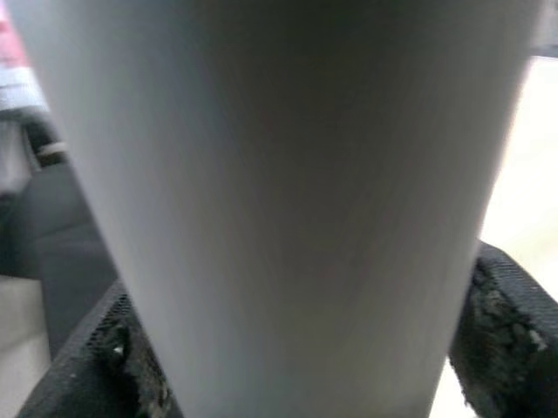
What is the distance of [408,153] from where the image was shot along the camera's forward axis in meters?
0.05

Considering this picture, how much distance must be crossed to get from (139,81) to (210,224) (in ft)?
0.07

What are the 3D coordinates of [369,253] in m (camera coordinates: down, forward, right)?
(0.007, 0.051, 0.013)

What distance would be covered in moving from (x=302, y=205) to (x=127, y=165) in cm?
2.5

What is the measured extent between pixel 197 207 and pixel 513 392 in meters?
0.06

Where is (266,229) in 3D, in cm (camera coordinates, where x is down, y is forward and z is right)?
(0.3, 5.0, -0.2)

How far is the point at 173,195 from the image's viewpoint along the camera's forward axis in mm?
51

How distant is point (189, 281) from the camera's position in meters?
0.06

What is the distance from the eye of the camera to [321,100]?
0.04m

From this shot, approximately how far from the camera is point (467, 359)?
6.8 cm

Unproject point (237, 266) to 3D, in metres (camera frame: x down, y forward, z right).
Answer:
(0.009, 0.052, -0.006)

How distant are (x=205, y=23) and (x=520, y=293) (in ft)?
0.22

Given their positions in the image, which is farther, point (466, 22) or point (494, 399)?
point (494, 399)

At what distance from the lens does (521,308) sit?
0.06m

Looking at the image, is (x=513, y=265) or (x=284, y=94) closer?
(x=284, y=94)

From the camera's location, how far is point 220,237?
5.1cm

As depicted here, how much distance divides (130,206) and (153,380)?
3.5cm

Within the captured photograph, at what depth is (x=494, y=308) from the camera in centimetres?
6.2

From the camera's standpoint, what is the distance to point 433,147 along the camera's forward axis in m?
0.05
